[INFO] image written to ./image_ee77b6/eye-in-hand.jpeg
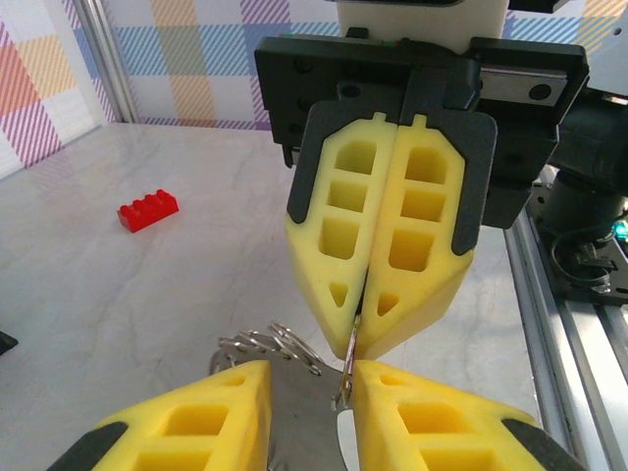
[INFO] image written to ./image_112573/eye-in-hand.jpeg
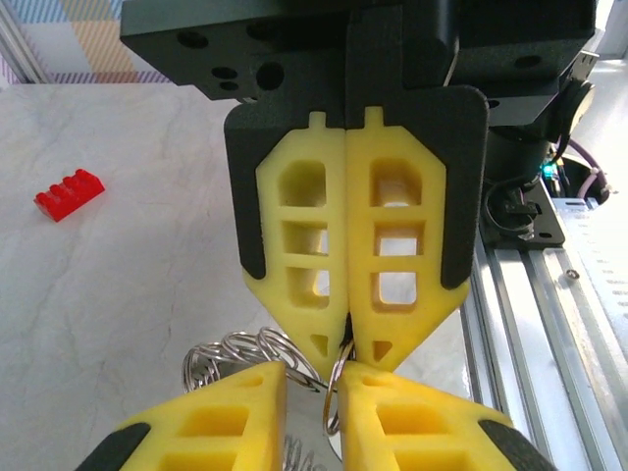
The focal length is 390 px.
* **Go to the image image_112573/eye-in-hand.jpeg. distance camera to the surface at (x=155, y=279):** 0.36 metres
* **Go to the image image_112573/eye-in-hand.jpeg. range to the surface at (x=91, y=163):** 0.49 metres
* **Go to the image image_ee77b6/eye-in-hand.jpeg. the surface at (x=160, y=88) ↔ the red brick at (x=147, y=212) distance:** 0.44 metres
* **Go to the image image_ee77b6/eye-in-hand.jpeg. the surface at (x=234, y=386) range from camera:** 0.08 metres
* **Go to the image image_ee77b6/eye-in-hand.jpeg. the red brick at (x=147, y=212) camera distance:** 0.46 metres
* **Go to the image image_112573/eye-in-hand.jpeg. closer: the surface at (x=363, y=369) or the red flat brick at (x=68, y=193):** the surface at (x=363, y=369)
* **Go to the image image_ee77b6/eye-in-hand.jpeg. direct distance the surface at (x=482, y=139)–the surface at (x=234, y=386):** 0.09 metres
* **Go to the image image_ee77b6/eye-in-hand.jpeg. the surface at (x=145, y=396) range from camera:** 0.28 metres
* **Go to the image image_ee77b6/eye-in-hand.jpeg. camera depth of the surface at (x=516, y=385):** 0.27 metres
